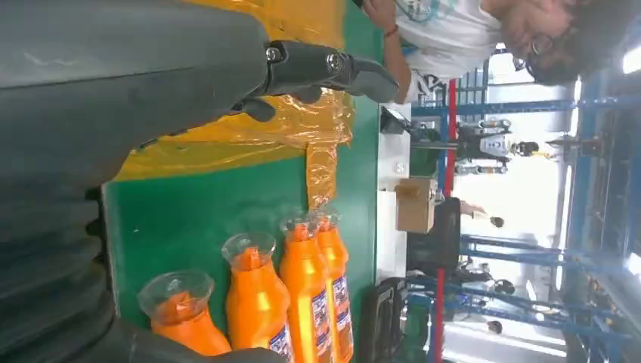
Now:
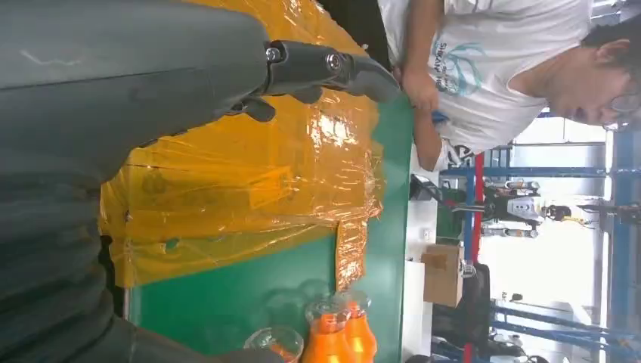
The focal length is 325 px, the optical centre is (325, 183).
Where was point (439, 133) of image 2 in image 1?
[408, 63]
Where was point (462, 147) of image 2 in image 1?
[430, 77]
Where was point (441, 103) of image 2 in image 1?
[411, 32]
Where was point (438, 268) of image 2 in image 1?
[410, 197]
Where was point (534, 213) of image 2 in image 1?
[505, 150]
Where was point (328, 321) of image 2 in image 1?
[300, 229]
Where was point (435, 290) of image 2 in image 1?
[406, 217]
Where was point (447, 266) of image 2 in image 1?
[418, 195]
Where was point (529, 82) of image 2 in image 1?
[495, 4]
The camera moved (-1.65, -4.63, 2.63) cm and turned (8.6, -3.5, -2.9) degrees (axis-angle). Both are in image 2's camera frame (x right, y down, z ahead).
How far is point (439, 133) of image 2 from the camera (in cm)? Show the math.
Same point in image 1: (408, 63)
Lens distortion: small
Without the rotation = (408, 63) rotated by (-8.6, 3.5, 2.9) degrees = (430, 119)
Disparity in y = 119 - 133 = -14 px
Pixels from centre = 119 - 183 = -64 px
Depth = (focal length * move down - pixels from centre * move ahead) / disparity = (325 * (-4.63) - (-64) * 2.63) / (-14) = (-1504.75 - (-168.32)) / (-14) = -1336.43 / (-14) = 95.5 cm
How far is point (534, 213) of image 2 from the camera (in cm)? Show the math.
Same point in image 1: (505, 150)
Lens distortion: small
Without the rotation = (505, 150) rotated by (-8.6, 3.5, 2.9) degrees = (532, 209)
Disparity in y = 209 - 213 = -4 px, too small to triangulate
Estimated depth ~ 346.2 cm
